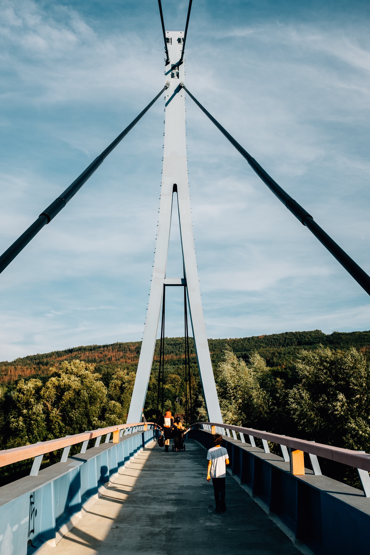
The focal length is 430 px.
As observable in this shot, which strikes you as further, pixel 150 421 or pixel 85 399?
pixel 85 399

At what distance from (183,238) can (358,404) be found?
16.3m

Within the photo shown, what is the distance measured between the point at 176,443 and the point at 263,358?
59.5 metres

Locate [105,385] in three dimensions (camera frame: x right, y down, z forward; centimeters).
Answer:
(-1328, 1796, 7119)

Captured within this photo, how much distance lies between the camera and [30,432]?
52812mm

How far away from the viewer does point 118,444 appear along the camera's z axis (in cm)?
827

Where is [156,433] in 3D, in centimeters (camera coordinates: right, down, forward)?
(-166, 912, 2488)

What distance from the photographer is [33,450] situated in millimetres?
3420

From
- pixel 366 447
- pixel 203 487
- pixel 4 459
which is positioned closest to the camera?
pixel 4 459

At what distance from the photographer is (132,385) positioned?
6600cm

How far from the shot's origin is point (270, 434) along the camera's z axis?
4.98 metres

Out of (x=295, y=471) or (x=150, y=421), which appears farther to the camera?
(x=150, y=421)

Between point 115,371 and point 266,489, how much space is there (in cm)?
6740

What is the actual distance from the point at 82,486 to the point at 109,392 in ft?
207

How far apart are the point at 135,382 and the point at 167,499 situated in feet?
34.9

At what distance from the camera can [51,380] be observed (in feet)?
176

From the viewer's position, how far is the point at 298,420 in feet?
89.5

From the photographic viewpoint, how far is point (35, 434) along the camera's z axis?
51.9 meters

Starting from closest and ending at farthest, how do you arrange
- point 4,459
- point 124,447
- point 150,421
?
1. point 4,459
2. point 124,447
3. point 150,421

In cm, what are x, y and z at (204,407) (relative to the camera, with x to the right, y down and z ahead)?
(187, 1273, 4181)

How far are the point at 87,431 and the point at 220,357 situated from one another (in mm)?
66773

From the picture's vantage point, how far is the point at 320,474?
402cm

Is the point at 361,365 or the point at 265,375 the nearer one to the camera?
the point at 361,365
